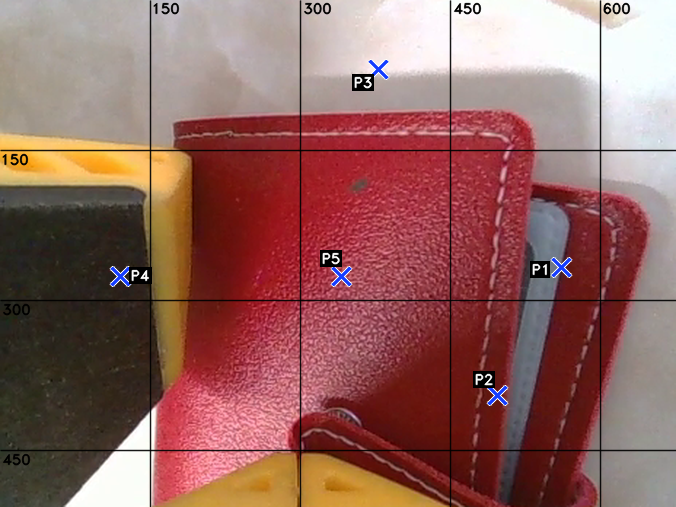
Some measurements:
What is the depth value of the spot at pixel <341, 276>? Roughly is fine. approximately 9 centimetres
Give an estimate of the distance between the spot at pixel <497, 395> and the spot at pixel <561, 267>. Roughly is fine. approximately 2 centimetres
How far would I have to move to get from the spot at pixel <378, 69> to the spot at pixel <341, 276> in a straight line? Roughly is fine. approximately 4 centimetres
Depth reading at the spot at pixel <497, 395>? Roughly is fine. approximately 8 centimetres
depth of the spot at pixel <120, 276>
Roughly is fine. approximately 7 centimetres
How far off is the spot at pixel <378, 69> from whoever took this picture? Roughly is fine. approximately 10 centimetres
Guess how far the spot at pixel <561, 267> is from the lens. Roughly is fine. approximately 8 centimetres
